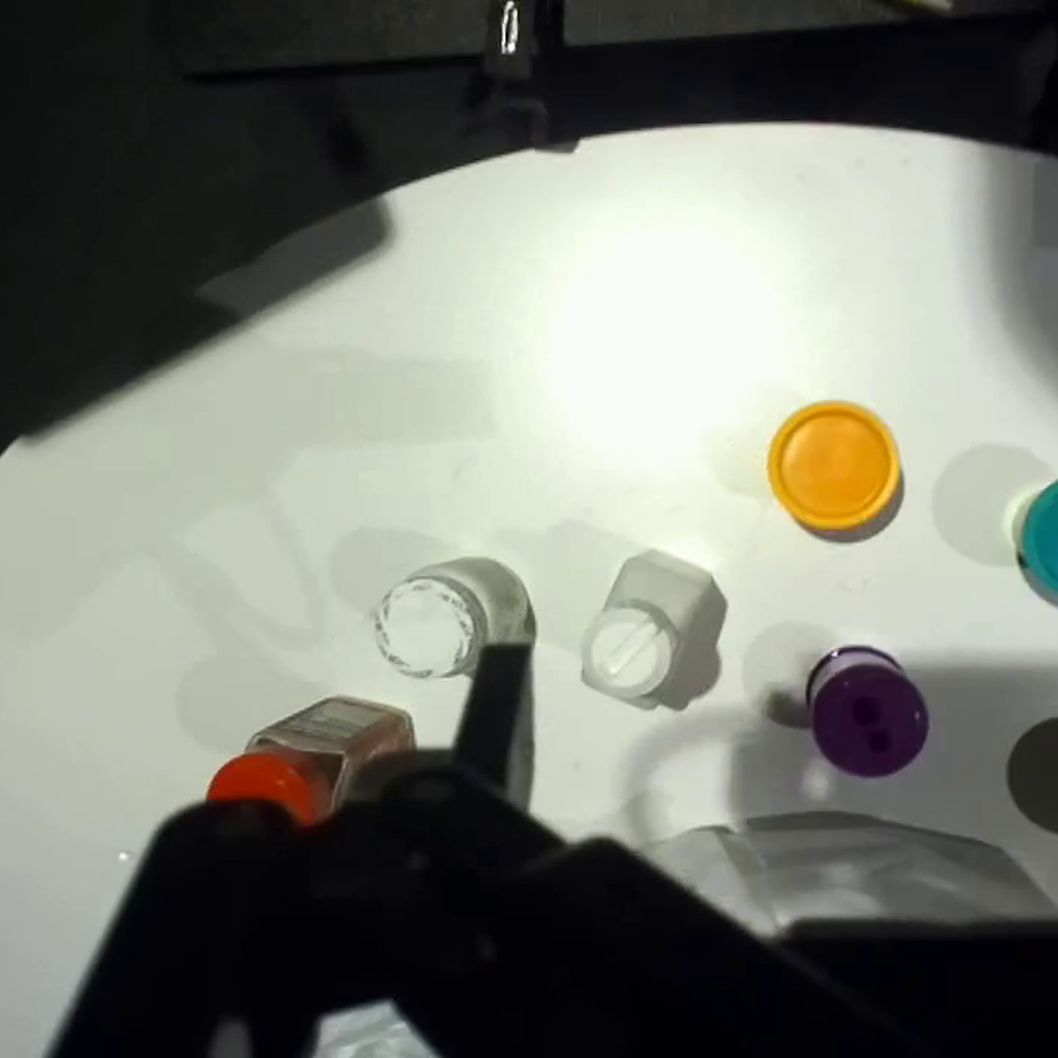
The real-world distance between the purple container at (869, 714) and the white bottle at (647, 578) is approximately 10.6 cm.
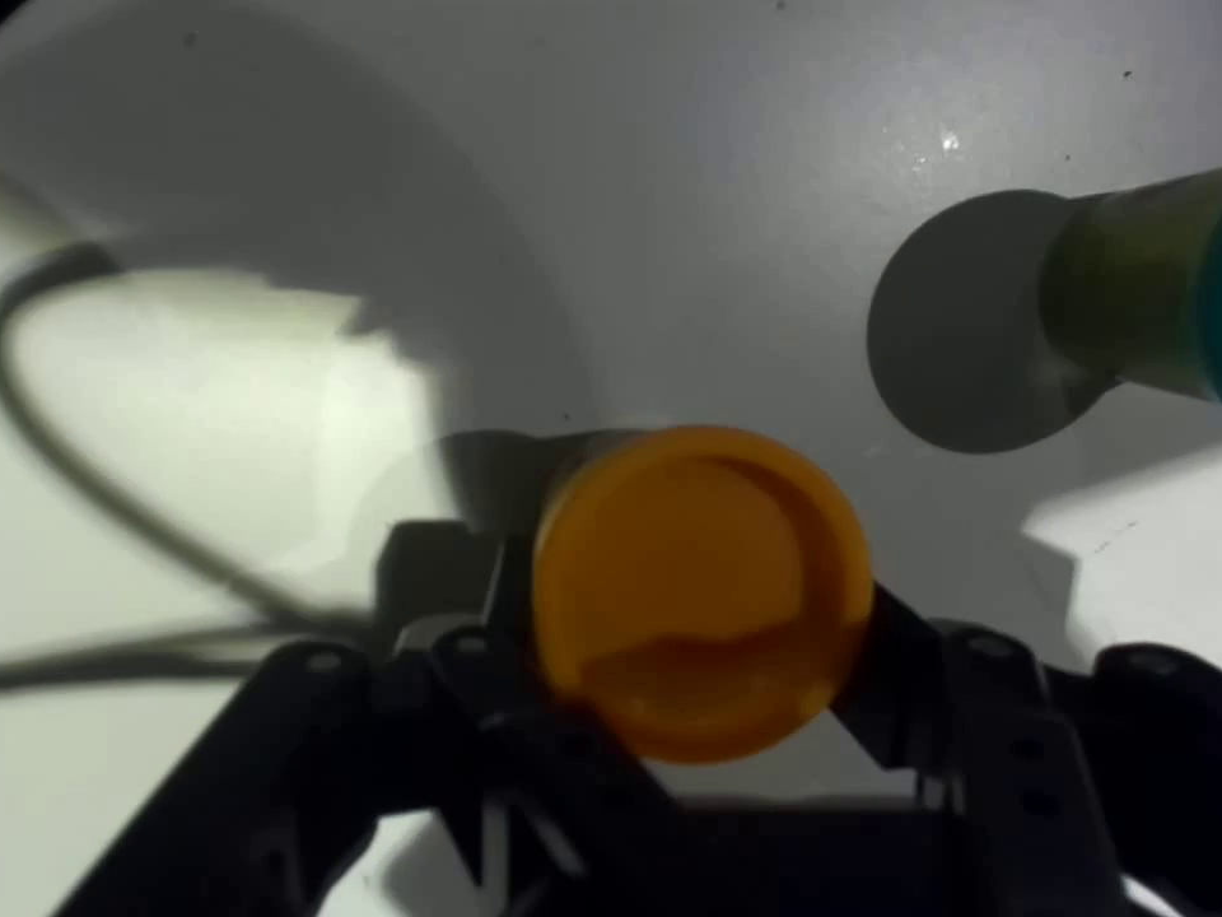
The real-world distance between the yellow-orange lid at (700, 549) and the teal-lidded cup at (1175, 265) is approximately 8.9 cm.
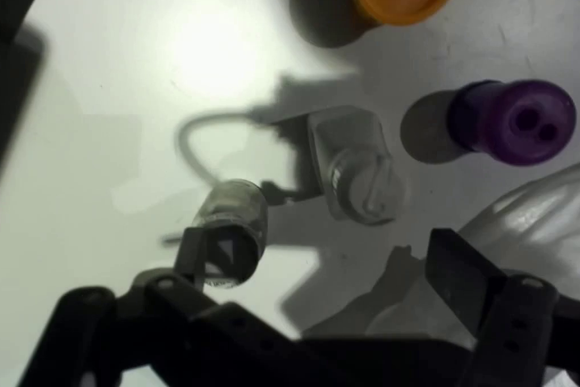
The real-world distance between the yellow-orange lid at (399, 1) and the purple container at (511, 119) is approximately 8.5 cm.
